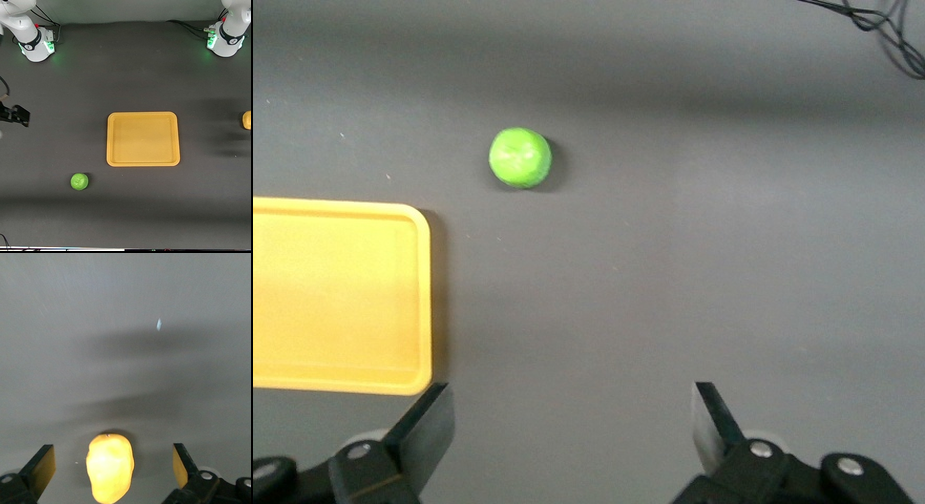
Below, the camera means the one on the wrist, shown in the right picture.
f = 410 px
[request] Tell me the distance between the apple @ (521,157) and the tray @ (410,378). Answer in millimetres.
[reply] 348
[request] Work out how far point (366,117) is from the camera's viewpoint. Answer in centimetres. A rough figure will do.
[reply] 54
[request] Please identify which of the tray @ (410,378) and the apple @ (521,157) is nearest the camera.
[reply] apple
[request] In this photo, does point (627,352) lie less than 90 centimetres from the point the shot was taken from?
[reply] Yes.
